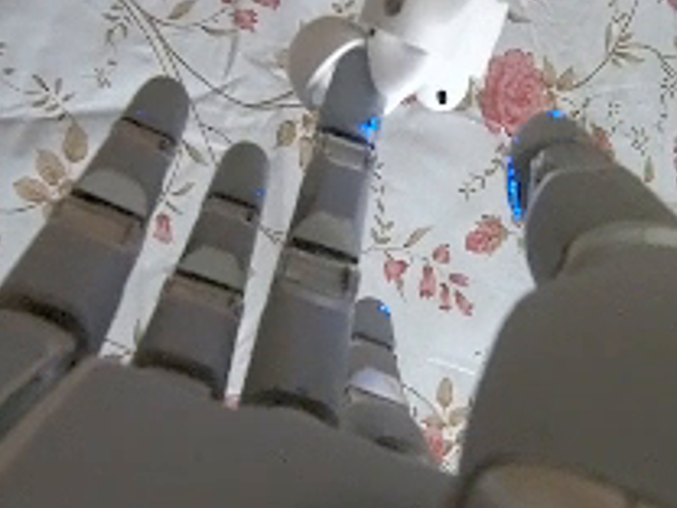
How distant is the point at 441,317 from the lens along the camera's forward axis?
667 millimetres

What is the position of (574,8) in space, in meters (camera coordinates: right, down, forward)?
(0.242, -0.233, 0.728)

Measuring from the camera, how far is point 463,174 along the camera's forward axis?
26.40 inches

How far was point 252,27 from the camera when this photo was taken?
1.883ft

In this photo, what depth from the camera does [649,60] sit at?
77.5 centimetres

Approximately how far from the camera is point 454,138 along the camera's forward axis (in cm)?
66.4

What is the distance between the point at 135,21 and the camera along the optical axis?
539mm

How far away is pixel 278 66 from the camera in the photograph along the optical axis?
1.921 feet

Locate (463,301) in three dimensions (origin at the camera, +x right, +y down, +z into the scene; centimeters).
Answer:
(11.9, 4.0, 67.7)

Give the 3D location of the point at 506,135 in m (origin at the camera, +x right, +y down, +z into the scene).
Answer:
(0.163, -0.106, 0.691)

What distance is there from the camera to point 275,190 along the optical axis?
1.933ft

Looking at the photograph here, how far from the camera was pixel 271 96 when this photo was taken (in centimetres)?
58.3
